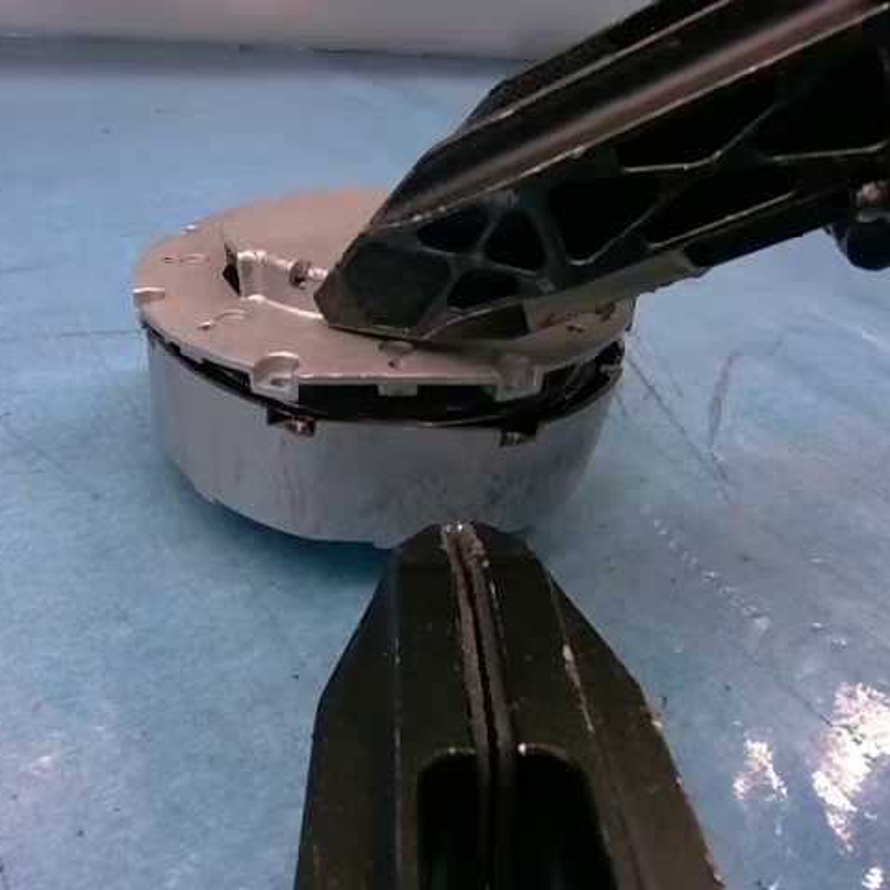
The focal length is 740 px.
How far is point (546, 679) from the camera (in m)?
0.066
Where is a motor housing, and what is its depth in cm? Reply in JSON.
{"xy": [371, 455], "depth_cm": 10.8}
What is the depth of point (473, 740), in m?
0.061
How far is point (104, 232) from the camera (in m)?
0.236
